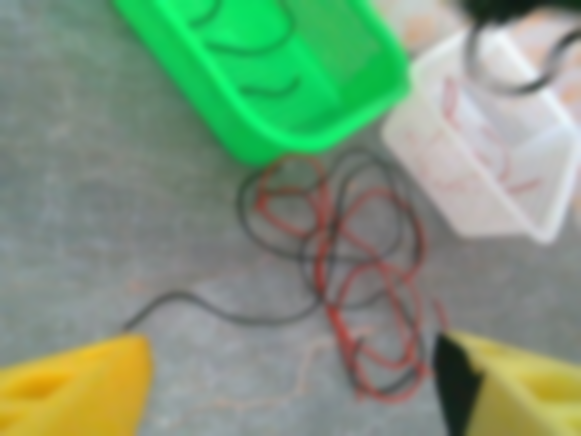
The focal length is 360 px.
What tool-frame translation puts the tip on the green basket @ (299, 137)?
right 0.6 centimeters; up 0.5 centimeters; forward 21.9 centimeters
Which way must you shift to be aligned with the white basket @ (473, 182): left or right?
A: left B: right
B
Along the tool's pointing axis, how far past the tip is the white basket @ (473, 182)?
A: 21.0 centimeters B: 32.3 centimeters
B
